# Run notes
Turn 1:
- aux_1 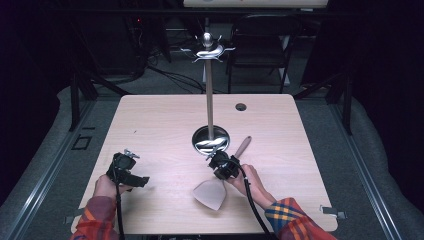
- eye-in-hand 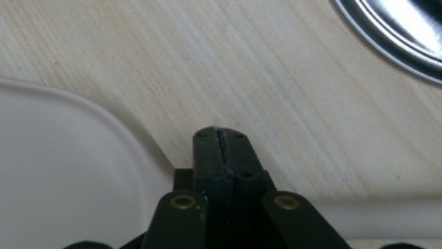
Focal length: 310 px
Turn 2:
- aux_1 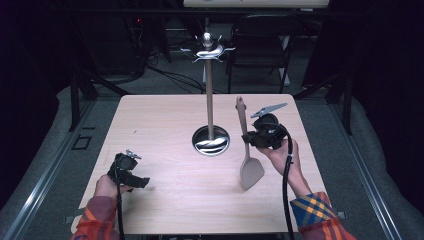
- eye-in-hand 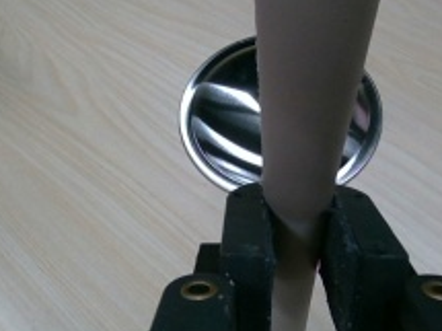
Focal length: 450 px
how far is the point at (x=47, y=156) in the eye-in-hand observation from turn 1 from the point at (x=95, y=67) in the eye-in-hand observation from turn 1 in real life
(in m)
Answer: About 0.039 metres
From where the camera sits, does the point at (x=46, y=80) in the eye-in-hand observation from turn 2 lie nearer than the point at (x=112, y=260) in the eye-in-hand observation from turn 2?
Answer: Nope
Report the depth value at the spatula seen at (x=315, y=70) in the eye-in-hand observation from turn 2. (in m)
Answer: About 0.063 metres
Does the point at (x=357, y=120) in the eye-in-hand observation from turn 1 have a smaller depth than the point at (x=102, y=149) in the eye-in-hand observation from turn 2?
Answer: Yep
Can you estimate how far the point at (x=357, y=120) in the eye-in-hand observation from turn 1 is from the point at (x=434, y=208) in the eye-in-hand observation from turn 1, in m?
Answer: About 0.041 metres
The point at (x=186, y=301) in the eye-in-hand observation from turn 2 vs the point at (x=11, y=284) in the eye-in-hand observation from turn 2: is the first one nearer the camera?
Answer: Yep
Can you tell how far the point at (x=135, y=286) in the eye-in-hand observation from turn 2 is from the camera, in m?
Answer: About 0.280 metres
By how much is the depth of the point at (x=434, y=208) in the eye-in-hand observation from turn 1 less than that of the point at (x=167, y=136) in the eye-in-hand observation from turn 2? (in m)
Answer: 0.213 metres
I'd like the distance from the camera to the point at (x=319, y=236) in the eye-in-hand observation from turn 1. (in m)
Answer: About 0.063 metres
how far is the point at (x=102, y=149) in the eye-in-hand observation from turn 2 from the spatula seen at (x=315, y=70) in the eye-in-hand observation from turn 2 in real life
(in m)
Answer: About 0.287 metres
